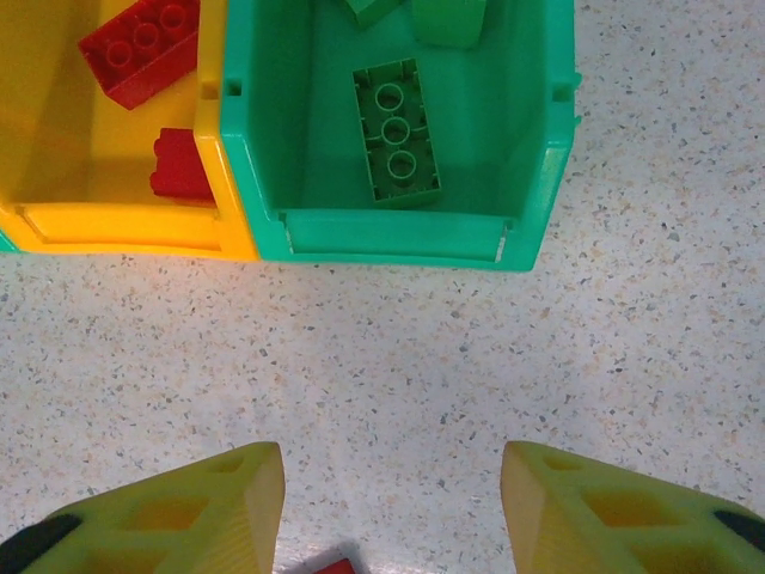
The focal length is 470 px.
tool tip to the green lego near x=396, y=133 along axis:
16.2 cm
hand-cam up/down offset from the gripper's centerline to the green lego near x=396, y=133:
4.2 cm up
